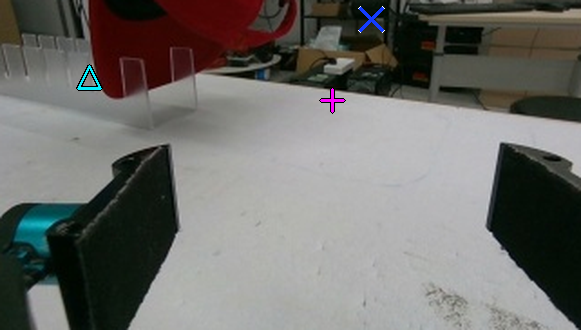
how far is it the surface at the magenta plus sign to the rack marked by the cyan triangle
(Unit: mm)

roughly 255 millimetres

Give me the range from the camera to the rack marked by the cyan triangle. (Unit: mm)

roughly 381 millimetres

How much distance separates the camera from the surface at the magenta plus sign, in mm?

roughly 450 millimetres

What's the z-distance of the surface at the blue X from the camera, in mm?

roughly 2873 millimetres

